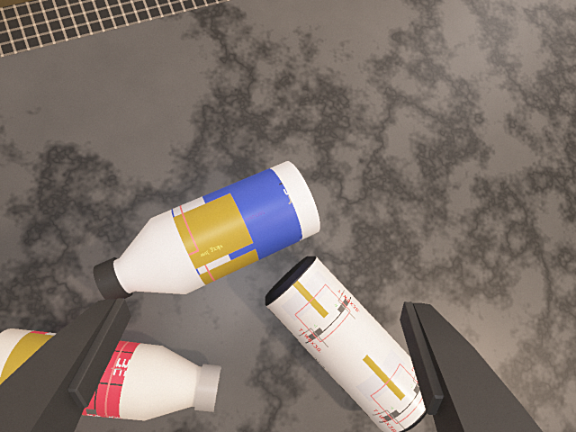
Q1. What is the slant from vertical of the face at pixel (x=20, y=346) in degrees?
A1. 43°

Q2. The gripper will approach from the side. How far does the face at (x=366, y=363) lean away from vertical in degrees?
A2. 83°

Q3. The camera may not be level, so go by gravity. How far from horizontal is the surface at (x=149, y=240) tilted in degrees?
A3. 37°

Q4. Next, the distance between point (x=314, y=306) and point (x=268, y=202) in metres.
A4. 0.079 m

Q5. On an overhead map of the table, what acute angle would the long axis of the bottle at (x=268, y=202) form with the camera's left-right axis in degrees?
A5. 25°

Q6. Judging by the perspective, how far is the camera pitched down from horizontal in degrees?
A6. 78°

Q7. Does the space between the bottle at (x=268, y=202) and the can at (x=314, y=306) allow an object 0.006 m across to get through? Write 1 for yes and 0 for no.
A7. 1

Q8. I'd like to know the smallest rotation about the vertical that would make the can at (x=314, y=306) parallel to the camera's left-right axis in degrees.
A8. 46°

